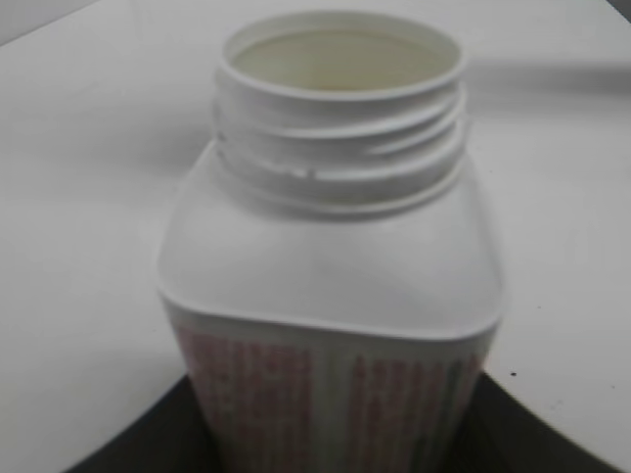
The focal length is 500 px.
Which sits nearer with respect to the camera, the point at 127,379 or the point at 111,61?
the point at 127,379

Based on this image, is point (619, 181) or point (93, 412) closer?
point (93, 412)

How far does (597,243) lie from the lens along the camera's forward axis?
188mm

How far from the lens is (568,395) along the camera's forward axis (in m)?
0.139

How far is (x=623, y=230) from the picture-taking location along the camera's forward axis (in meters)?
0.193

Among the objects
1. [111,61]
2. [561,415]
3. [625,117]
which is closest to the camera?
[561,415]

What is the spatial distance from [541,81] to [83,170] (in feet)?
0.849

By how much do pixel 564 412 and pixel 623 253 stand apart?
0.077 metres

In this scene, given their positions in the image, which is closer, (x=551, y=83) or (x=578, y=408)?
(x=578, y=408)

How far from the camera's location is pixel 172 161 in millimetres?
246

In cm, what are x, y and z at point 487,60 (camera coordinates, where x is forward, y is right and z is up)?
(32.4, 11.2, 11.4)

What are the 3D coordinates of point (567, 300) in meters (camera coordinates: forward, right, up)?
(0.166, 0.082, -0.021)

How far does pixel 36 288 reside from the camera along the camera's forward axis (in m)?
0.181

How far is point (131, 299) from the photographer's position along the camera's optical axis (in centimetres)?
17.6

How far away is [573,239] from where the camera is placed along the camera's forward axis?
19.0 cm

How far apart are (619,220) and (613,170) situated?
3.8 centimetres

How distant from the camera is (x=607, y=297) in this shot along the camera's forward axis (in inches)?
6.58

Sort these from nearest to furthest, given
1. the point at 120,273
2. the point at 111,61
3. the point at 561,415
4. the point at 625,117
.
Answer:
1. the point at 561,415
2. the point at 120,273
3. the point at 625,117
4. the point at 111,61

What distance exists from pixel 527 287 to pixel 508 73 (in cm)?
18.7

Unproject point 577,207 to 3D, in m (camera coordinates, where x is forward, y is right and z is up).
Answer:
(0.204, 0.106, 0.012)

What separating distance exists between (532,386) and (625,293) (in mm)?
55

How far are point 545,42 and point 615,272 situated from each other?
0.757ft

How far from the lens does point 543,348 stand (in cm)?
15.2
